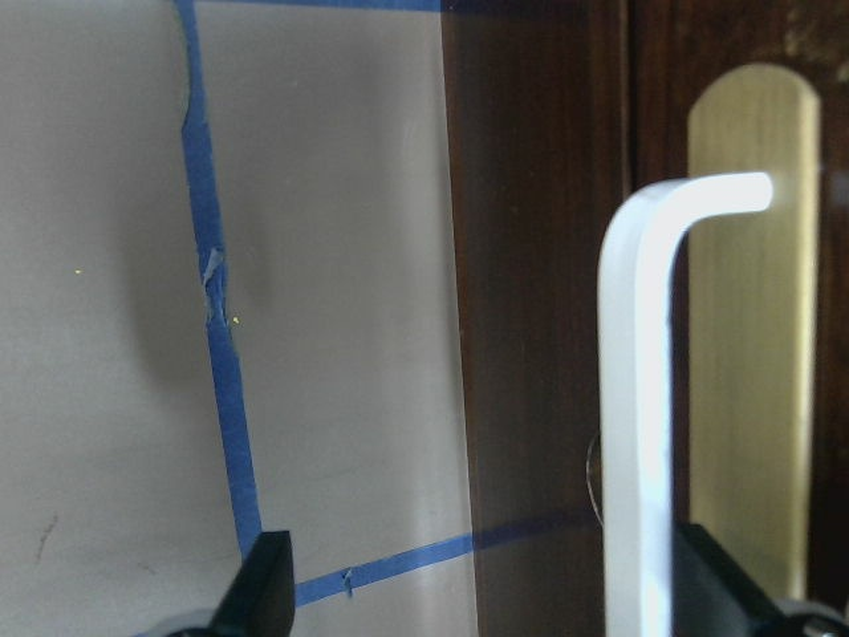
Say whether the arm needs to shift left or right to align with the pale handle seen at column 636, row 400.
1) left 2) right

2

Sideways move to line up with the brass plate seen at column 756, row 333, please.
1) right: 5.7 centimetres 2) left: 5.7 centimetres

1

